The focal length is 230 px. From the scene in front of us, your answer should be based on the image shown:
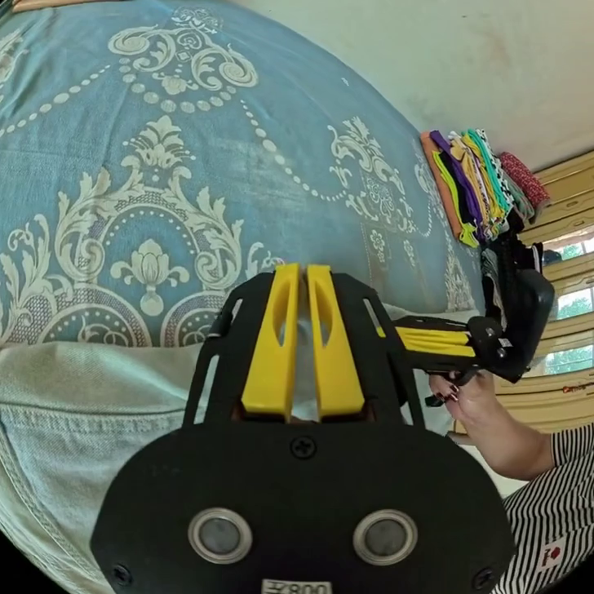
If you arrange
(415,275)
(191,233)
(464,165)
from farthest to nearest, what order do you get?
(464,165), (415,275), (191,233)

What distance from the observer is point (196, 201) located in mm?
200

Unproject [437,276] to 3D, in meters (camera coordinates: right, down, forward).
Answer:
(0.358, -0.047, 0.516)

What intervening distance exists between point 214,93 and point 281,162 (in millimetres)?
140

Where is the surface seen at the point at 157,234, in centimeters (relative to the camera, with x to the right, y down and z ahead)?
(-12.5, -5.3, 17.6)

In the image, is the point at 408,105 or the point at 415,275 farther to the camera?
the point at 408,105

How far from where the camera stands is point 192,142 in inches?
7.83

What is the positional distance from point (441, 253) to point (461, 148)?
0.451 metres

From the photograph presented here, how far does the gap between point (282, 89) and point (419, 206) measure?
0.447 m

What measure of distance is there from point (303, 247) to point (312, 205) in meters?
0.067

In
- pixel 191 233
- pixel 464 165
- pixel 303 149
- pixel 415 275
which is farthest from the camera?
pixel 464 165

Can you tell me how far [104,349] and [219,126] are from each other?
0.264 metres

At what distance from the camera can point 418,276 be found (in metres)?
0.446

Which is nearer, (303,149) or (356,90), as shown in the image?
(303,149)

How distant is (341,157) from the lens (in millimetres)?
350

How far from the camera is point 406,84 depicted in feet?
1.695

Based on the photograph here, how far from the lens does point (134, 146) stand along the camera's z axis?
16.1 cm

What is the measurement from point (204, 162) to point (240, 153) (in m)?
0.050

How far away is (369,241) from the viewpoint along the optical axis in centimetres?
35.7

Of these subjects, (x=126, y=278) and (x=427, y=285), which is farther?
(x=427, y=285)

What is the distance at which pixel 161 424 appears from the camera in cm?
13.0

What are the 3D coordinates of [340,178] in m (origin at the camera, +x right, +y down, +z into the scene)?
(0.072, -0.194, 0.340)

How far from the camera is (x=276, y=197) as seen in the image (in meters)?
0.258
